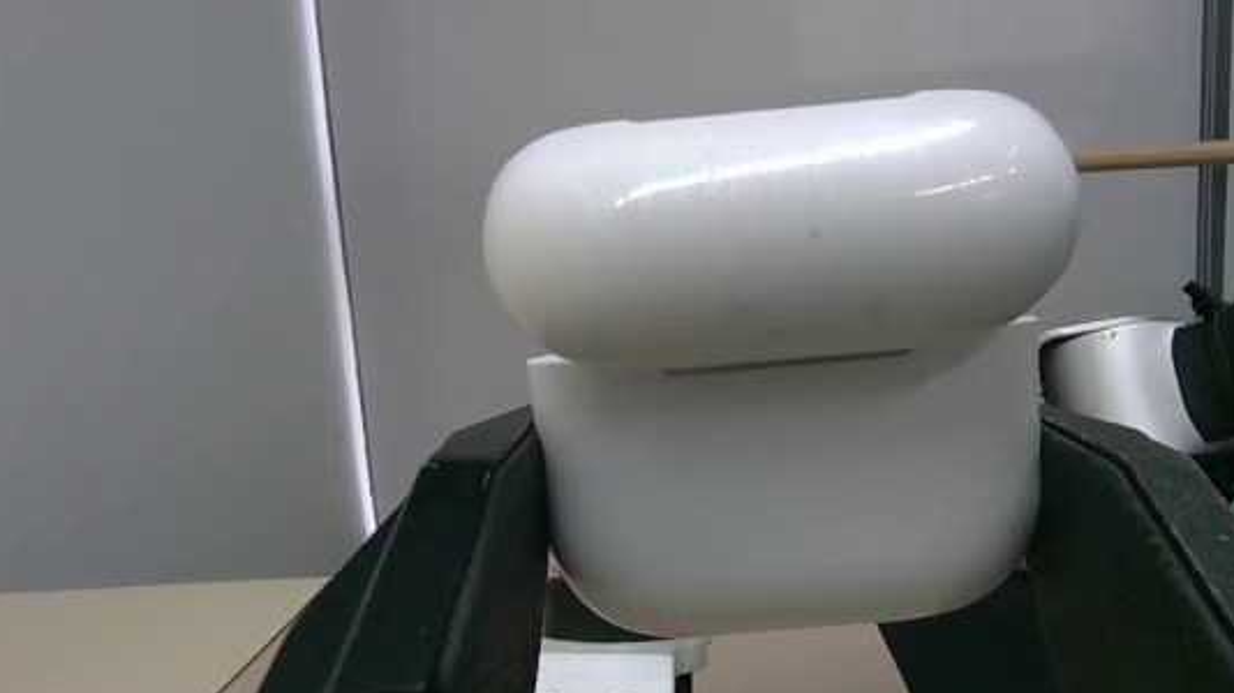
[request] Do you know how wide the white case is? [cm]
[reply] 4.9
